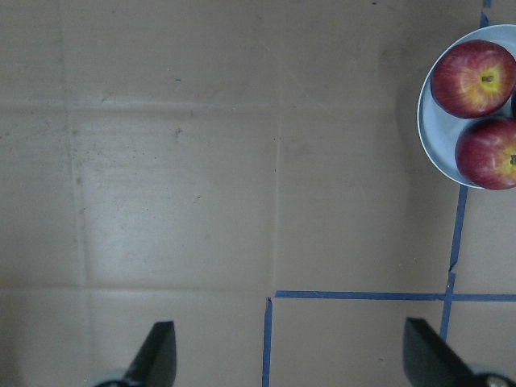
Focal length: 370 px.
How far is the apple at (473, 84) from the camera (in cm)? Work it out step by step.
Actual size ~ 7.7 cm
Edge pixels: (473, 40), (473, 118)
Size in the image = 118 - 40 = 78 px
Depth = focal length * actual size / size in the image = 370 * 7.7 / 78 = 36.5 cm
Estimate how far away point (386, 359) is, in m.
0.510
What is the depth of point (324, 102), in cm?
44.2
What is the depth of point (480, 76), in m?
0.367
